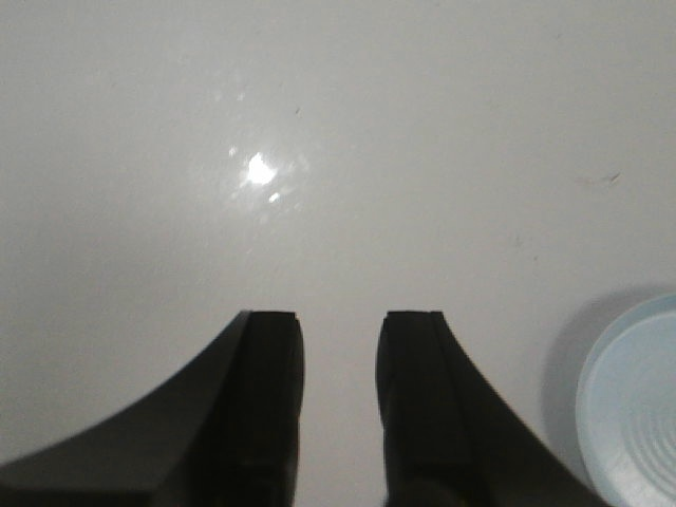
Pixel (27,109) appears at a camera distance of 467 millimetres.
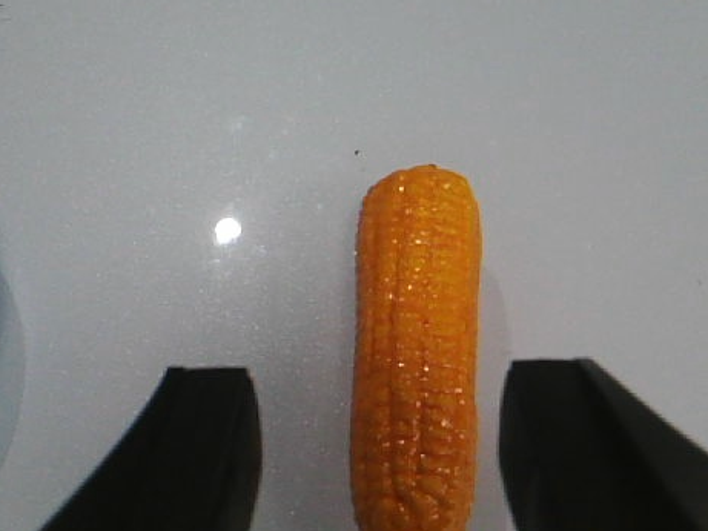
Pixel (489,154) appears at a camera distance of 316 millimetres.
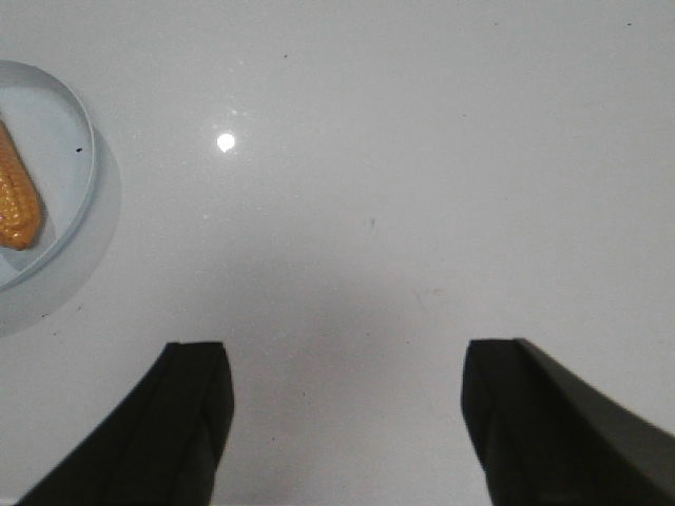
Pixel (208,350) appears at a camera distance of 105 millimetres.
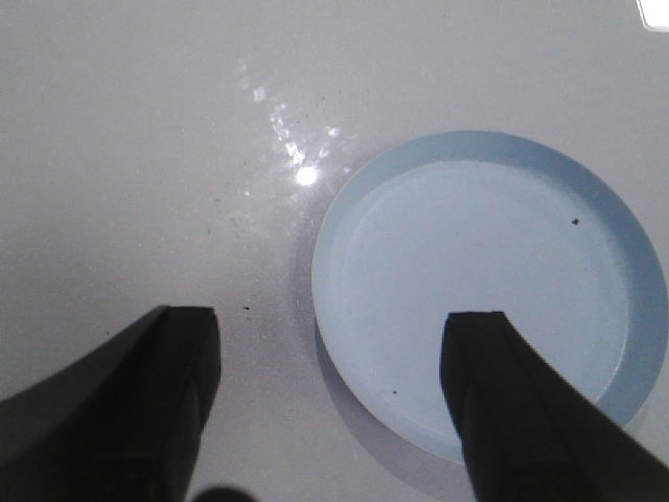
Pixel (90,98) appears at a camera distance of 341 millimetres.
